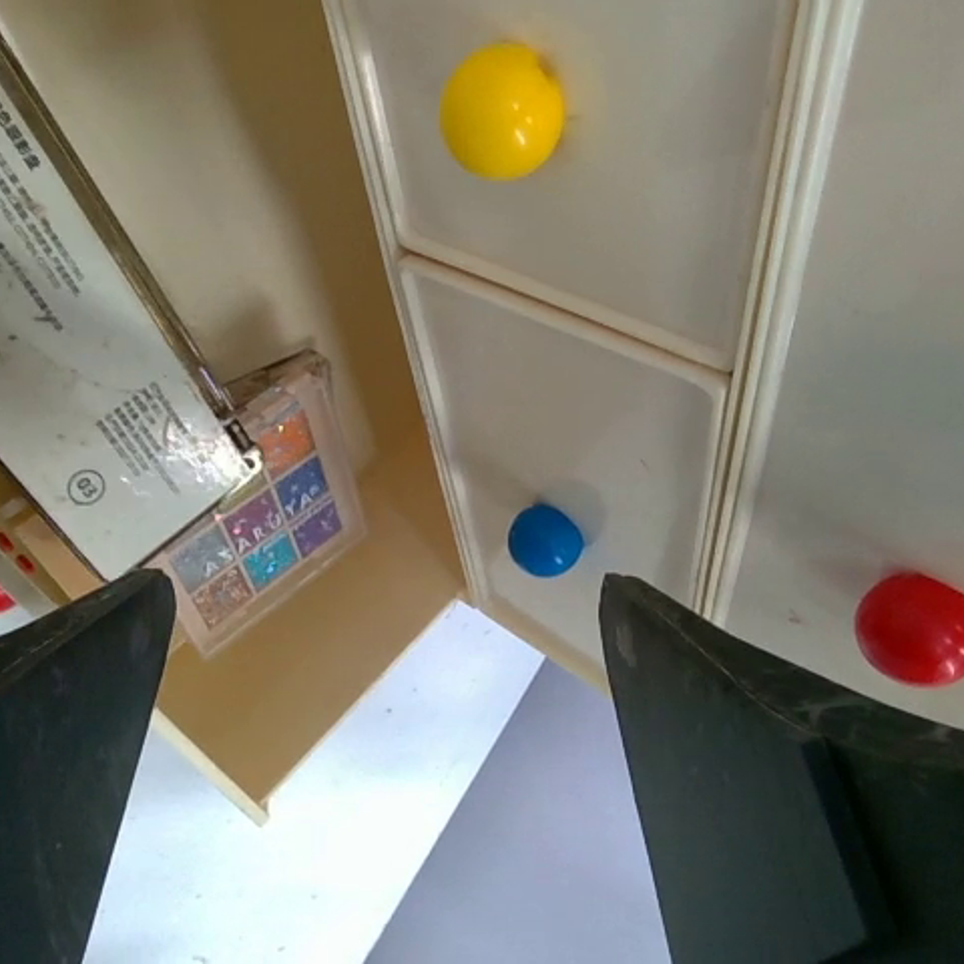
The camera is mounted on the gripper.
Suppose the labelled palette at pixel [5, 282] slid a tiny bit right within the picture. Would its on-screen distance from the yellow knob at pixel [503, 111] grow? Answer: no
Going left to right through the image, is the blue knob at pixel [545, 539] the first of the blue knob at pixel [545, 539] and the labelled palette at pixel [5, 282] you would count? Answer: no
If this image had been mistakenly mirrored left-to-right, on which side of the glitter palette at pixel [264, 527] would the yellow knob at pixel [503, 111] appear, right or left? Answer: left
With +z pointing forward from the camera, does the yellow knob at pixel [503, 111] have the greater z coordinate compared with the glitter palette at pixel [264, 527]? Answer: no
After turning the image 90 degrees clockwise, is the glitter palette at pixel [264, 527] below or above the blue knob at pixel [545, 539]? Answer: above
